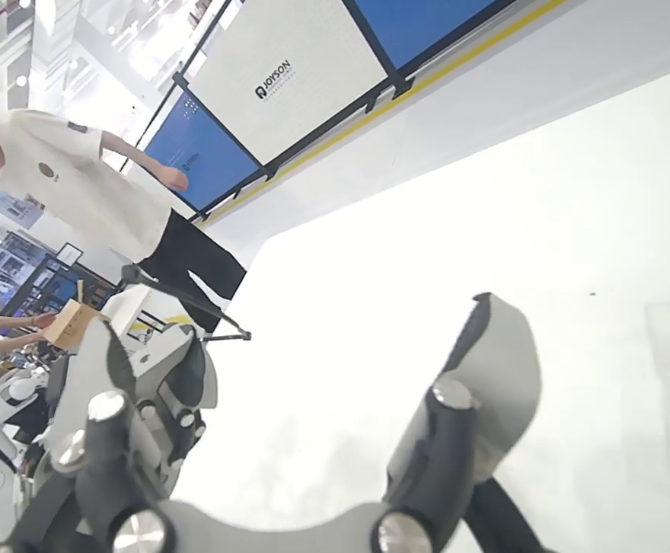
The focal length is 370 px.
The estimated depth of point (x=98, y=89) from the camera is 4438 millimetres.
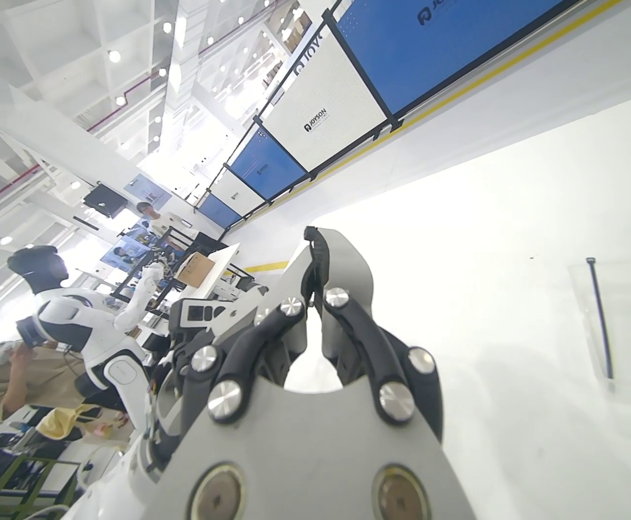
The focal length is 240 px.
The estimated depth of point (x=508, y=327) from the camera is 227 millimetres.
